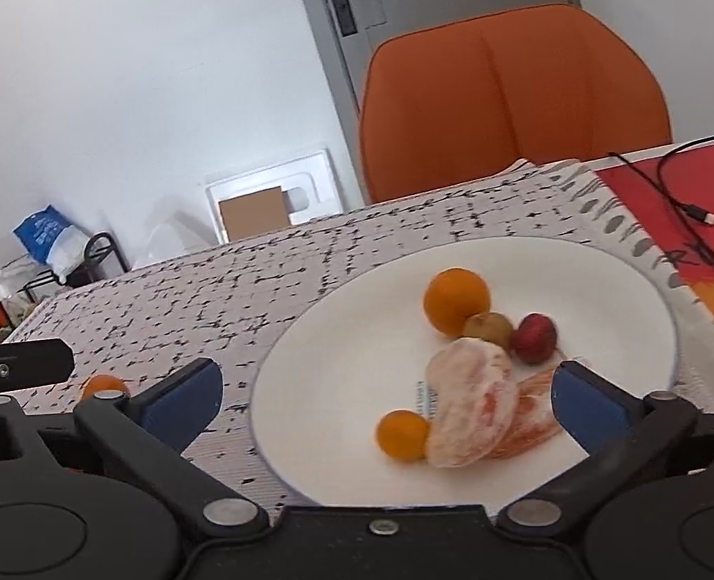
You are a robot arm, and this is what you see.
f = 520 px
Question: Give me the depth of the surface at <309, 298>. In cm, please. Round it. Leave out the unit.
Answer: 39

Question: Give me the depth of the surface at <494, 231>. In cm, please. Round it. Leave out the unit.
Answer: 40

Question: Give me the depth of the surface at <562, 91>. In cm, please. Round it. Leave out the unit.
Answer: 71

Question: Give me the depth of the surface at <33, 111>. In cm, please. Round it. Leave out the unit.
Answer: 168

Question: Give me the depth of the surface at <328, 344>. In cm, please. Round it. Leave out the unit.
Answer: 30

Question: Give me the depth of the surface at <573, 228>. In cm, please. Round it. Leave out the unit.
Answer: 37

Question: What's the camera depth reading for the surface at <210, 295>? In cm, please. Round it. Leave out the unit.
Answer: 45

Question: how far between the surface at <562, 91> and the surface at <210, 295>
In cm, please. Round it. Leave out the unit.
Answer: 60

